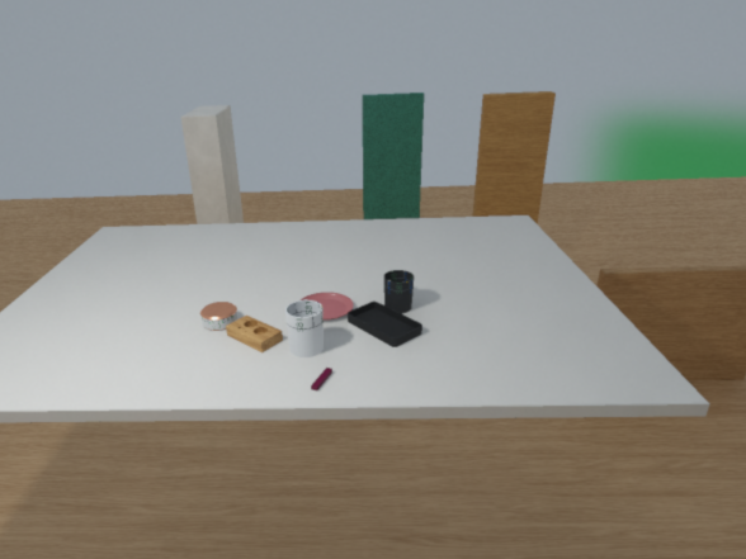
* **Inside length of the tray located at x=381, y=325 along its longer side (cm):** 15.1 cm
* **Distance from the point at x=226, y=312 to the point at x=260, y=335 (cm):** 12.7 cm
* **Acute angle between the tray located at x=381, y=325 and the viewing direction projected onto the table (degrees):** 43°
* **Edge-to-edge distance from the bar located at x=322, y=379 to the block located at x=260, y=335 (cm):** 15.1 cm
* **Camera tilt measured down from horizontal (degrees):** 25°
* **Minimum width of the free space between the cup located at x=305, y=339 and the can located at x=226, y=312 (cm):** 16.2 cm
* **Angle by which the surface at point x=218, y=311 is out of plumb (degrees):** 88°
